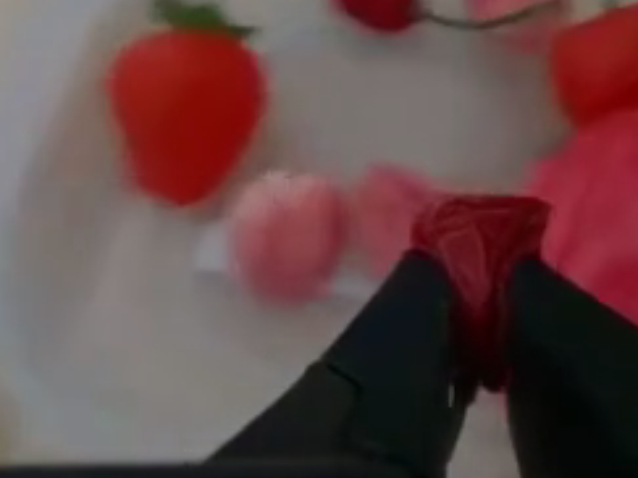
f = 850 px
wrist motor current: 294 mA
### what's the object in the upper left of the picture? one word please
strawberry

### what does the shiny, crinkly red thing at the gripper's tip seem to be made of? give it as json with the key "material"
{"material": "plastic"}

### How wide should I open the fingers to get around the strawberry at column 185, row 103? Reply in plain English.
About 3.7 cm across.

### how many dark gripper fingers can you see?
two fingers

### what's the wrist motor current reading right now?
the wrist motor current is 294 mA.

